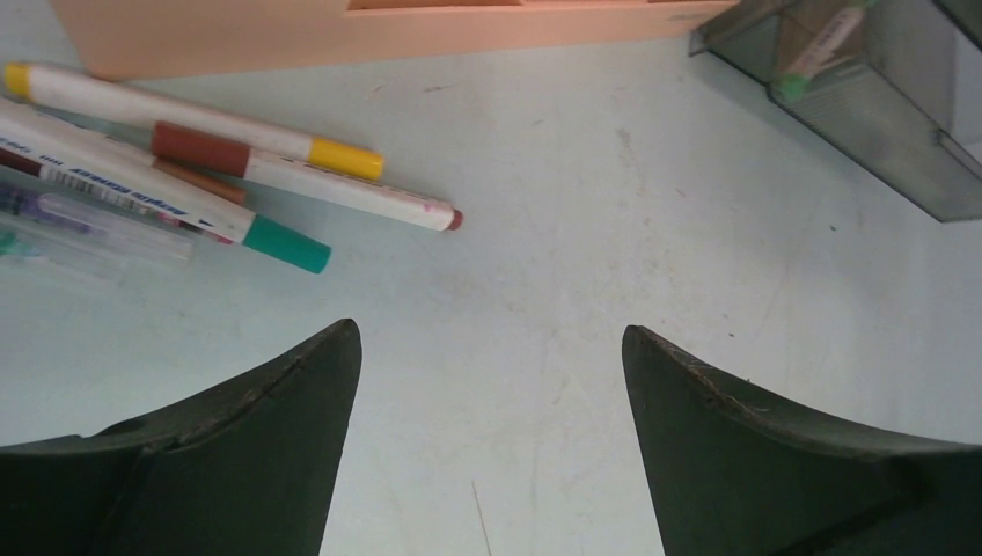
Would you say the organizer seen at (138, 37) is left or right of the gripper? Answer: left
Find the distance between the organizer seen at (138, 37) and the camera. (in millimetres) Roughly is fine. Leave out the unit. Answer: 157
